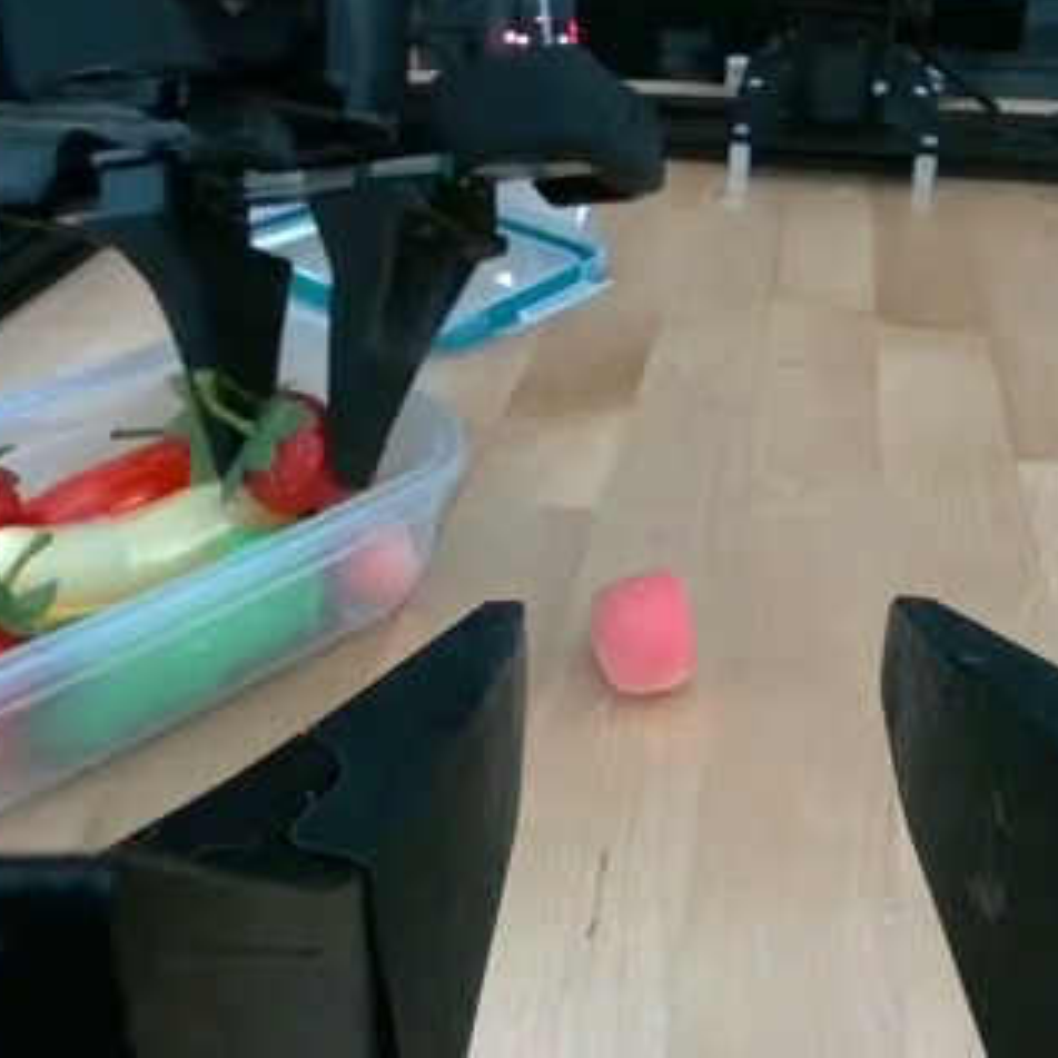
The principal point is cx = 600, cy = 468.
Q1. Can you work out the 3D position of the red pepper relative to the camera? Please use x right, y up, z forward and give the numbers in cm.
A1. (-13.5, -0.2, 31.7)

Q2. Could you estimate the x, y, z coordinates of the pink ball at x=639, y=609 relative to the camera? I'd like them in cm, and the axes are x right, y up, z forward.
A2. (1.0, -3.7, 28.2)

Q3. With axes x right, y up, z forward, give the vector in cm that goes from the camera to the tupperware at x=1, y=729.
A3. (-13.0, -5.7, 23.3)

